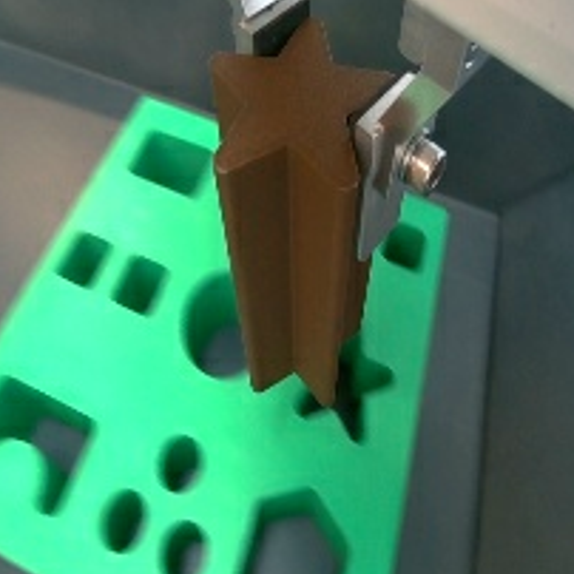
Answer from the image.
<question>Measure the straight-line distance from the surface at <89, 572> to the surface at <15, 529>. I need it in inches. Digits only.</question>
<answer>1.6</answer>
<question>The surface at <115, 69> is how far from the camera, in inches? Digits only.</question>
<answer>16.0</answer>
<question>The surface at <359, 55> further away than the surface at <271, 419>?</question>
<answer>Yes.</answer>
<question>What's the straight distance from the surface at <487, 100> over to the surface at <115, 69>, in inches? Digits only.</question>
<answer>12.7</answer>
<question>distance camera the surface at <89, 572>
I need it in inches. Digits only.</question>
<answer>8.2</answer>
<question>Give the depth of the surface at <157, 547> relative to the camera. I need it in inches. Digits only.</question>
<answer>8.3</answer>
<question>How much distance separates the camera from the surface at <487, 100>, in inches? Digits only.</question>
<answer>12.3</answer>
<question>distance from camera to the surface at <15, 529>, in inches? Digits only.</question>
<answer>8.4</answer>
